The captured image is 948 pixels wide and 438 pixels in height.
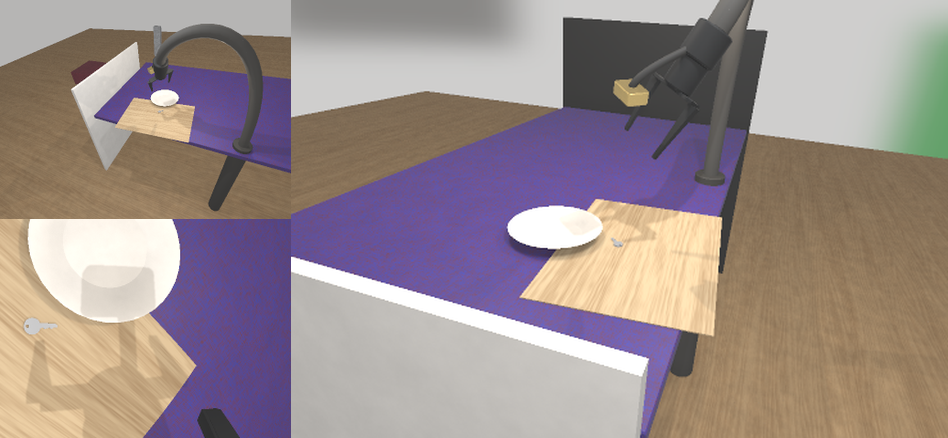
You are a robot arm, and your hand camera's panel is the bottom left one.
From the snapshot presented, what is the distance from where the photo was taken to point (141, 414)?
1.149 feet

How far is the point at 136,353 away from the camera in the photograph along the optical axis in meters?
0.34

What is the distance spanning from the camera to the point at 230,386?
1.445ft

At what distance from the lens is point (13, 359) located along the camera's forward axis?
26.5cm

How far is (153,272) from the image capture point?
341 mm
